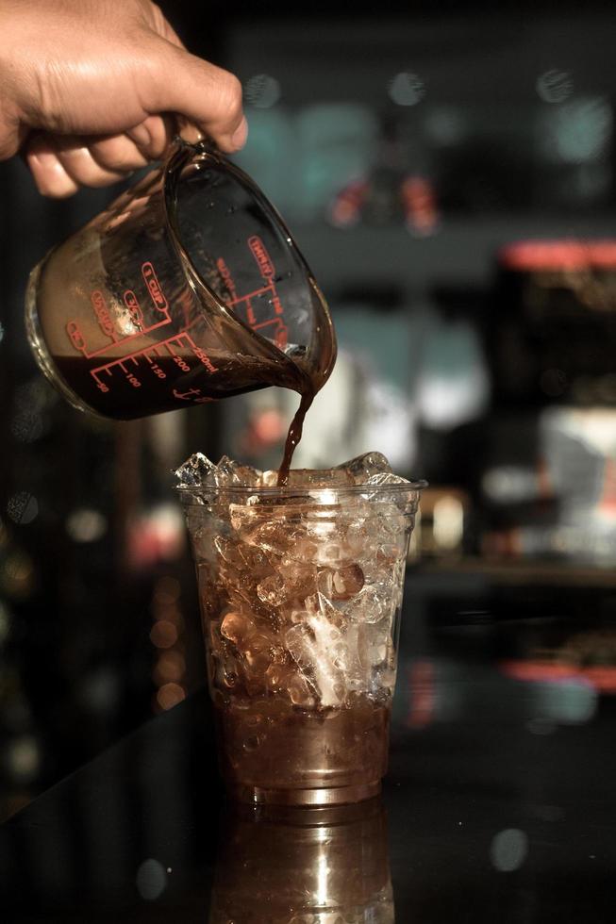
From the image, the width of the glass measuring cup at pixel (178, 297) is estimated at 95 mm.
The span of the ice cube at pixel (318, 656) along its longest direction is 31 mm.
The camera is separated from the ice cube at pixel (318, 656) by 621 mm.
